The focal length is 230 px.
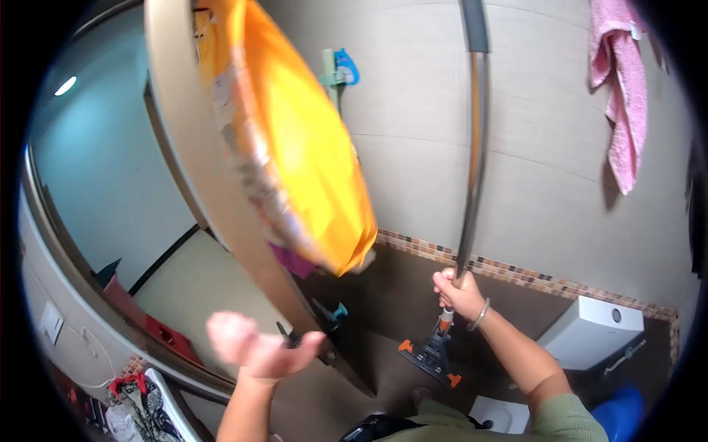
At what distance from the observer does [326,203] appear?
21.9 centimetres

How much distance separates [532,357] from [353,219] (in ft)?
1.233

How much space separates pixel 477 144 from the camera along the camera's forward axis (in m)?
0.212

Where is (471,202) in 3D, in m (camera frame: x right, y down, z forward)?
(0.135, -0.025, 0.261)

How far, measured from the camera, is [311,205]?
208mm

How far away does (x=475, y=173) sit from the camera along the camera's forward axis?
0.774ft

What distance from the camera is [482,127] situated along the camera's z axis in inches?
7.84

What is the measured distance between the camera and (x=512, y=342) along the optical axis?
0.904 feet

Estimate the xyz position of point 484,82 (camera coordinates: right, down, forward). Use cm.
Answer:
(12.0, -14.0, 16.9)

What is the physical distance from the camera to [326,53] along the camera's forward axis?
15.50 inches

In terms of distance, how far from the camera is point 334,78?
42.6cm

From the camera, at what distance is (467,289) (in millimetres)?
351

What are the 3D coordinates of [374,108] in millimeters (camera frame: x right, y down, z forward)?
(25, -270, 489)
